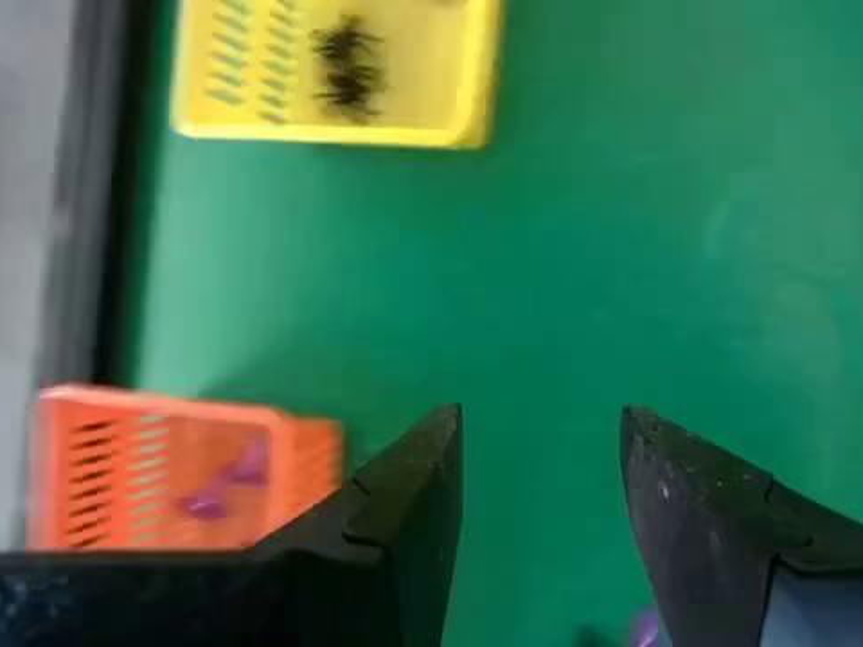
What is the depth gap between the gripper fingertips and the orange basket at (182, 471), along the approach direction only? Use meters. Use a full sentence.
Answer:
Measured along the approach axis, the fingertips are short of the orange basket at (182, 471) by 0.135 m.
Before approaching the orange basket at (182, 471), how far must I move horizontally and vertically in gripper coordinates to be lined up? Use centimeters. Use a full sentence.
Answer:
The in-plane displacement from the gripper axis to the orange basket at (182, 471) amounts to 15.5 cm to the left and 10.0 cm down.
